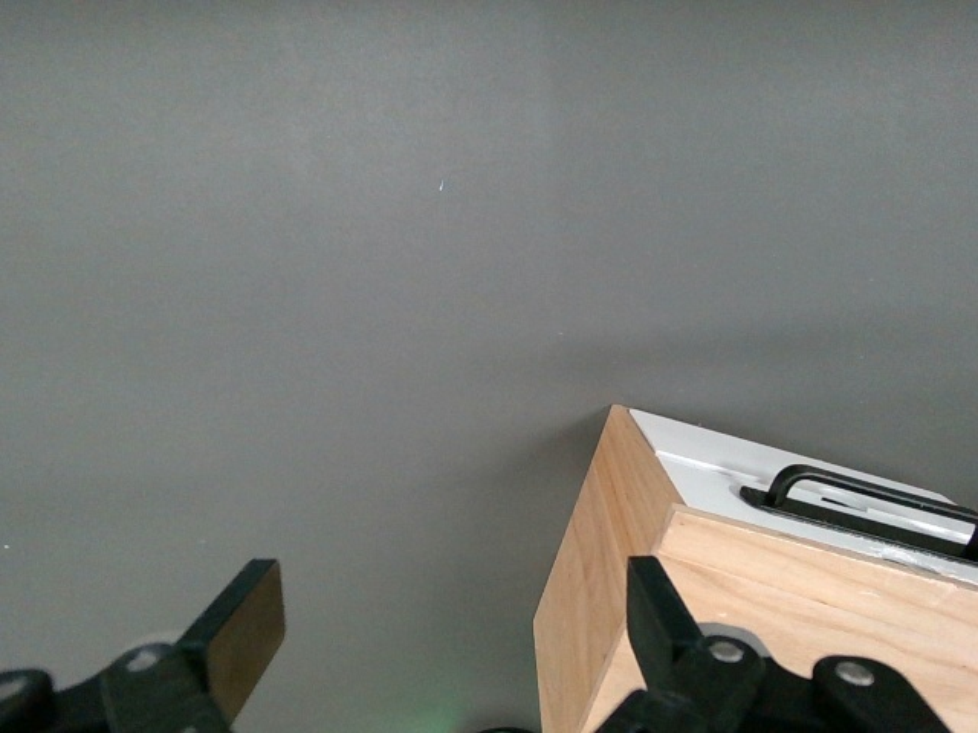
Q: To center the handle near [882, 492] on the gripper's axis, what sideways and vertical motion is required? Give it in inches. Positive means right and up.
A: [11.2, -1.7]
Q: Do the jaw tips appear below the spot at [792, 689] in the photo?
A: no
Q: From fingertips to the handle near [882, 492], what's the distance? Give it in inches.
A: 15.0
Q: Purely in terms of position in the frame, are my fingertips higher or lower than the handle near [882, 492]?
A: lower
